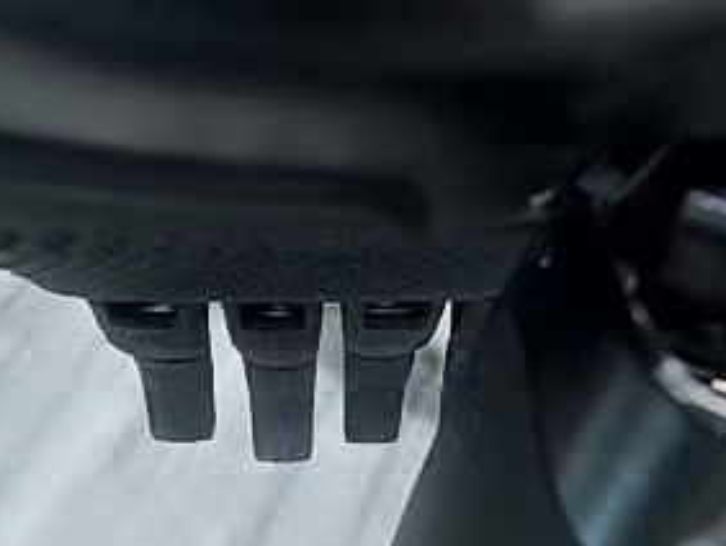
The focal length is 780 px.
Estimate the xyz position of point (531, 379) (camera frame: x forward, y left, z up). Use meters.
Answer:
(0.070, -0.015, -0.010)

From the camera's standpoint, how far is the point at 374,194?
6.5 centimetres

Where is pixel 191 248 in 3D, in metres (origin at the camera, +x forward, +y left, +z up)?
(0.078, 0.017, 0.002)

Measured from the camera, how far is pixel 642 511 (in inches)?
2.39

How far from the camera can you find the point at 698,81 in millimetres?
57

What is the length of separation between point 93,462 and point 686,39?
0.630 metres

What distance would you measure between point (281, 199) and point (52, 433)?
613 mm

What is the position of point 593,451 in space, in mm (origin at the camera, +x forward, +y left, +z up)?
(64, -19, -15)

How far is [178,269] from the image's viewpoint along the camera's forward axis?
8.5 centimetres

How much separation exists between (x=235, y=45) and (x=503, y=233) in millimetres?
32

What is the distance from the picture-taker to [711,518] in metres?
0.058

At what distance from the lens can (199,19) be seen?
54 millimetres

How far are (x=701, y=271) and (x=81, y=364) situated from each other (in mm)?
643

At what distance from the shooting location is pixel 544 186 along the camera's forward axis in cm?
6.7

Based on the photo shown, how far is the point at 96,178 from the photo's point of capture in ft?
0.208

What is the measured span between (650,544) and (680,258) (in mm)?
24

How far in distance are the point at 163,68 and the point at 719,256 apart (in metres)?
0.045

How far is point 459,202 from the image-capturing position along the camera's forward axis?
6.8 centimetres
